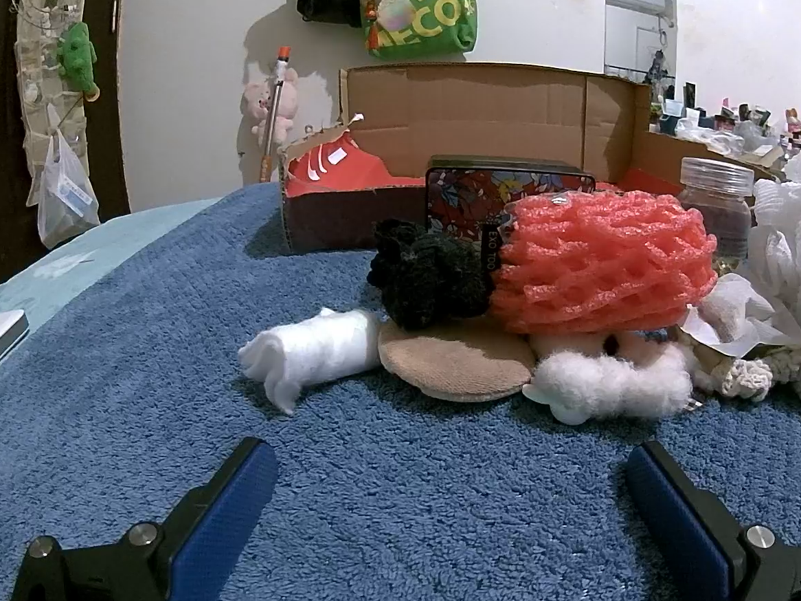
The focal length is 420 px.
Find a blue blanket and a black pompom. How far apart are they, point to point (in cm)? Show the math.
Blue blanket: pixel (450, 584), depth ~ 7.7 cm
Black pompom: pixel (427, 277), depth ~ 12.7 cm
Difference in the image plane ~ 6.9 cm
Depth difference = 12.7 - 7.7 = 5.0 cm
Distance = sqrt(difference in the image plane**2 + depth difference**2) = sqrt(6.9**2 + 5.0**2) = 8.5 cm
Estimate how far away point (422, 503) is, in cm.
9.7
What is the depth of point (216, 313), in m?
0.182
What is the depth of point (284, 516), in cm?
9.0
